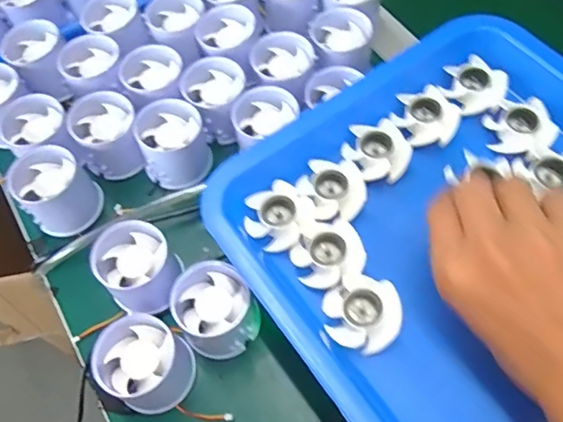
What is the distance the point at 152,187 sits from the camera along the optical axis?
0.45 metres

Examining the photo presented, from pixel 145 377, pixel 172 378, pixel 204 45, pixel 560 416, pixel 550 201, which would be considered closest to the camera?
pixel 560 416

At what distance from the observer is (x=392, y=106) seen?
37.5 cm

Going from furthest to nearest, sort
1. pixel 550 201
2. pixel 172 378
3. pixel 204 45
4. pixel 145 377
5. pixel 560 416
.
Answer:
pixel 204 45
pixel 172 378
pixel 145 377
pixel 550 201
pixel 560 416

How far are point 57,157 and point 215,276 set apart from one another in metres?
0.17

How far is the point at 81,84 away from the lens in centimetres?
44.8

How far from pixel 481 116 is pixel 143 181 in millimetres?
275

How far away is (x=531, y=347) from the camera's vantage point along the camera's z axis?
0.23m

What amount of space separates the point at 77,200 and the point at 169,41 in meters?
0.16

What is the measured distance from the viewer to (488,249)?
0.767ft

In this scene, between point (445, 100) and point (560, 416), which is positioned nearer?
point (560, 416)

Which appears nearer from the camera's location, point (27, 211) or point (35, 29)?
point (27, 211)

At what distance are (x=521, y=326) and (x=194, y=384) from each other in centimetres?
22.8

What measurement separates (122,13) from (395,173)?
314 mm

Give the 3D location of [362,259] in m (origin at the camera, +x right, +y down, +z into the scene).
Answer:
(0.049, 0.029, 0.320)

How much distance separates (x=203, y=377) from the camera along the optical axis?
1.218 ft

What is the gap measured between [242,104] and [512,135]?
203 millimetres

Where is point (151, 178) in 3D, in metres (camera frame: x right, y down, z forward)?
(-0.108, -0.027, 0.442)

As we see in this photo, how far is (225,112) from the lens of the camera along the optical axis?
1.394 feet

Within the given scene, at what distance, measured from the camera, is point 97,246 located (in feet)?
1.23

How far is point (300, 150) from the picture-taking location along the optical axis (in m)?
0.35

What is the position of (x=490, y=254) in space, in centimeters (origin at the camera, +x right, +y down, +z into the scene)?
(9.3, 1.9, 23.3)

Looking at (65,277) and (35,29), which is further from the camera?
(35,29)
